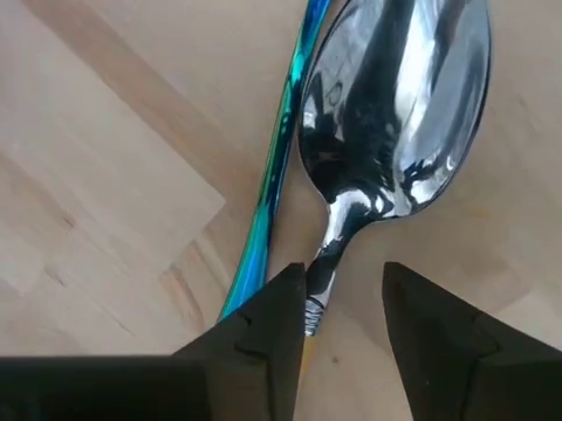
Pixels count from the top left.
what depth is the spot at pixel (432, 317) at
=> 7.1 cm
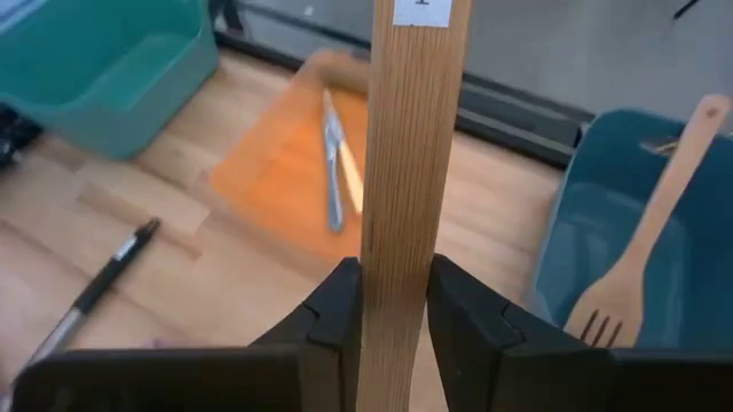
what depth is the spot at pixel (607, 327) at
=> 35.7 cm
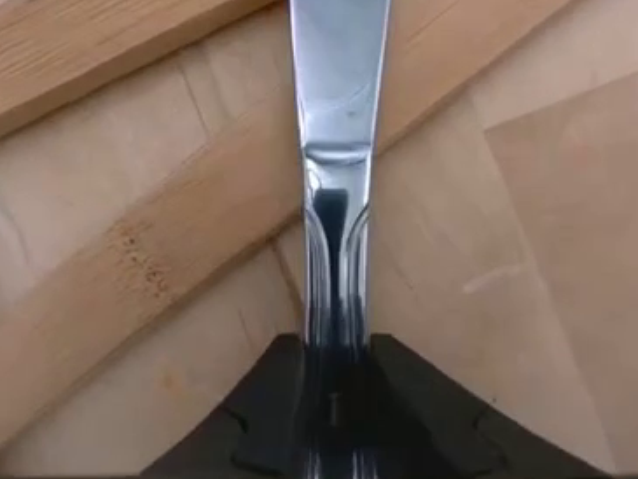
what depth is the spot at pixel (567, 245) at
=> 9.9 cm
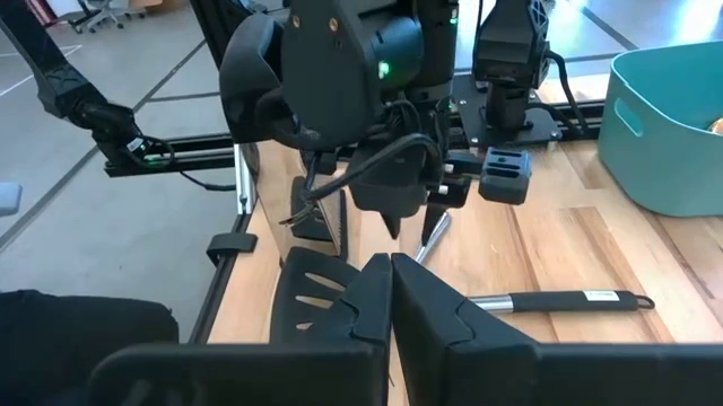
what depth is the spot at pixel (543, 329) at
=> 33.0 cm
